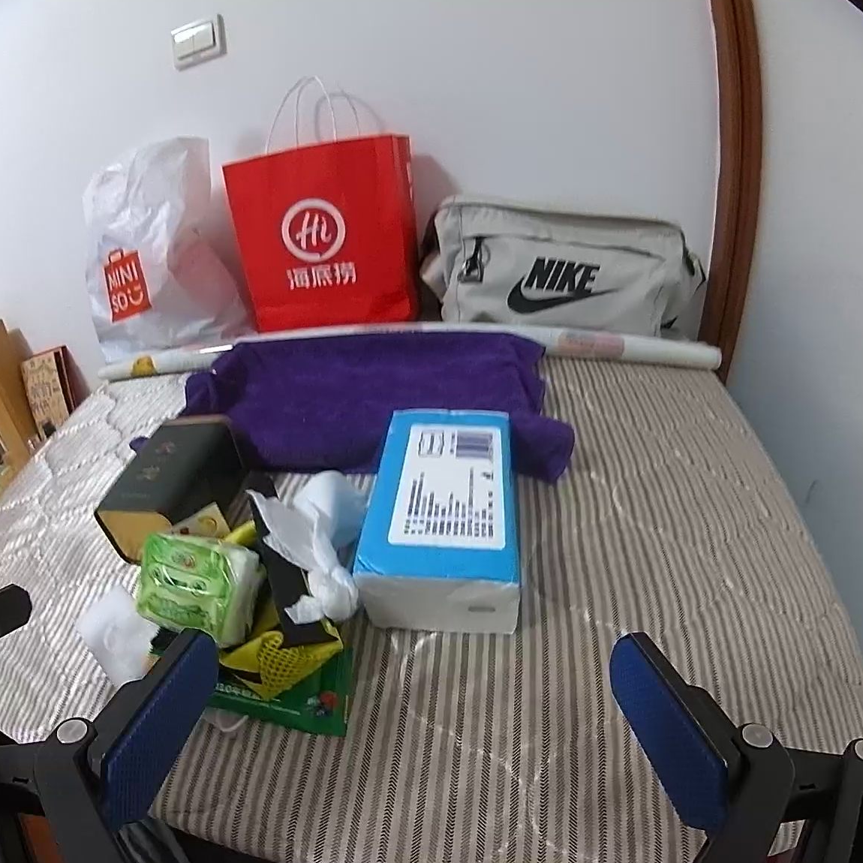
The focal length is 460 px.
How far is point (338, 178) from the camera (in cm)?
45.8
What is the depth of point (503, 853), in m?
0.177
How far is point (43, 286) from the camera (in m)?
0.660
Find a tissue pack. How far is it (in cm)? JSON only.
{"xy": [436, 554], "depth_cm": 24.4}
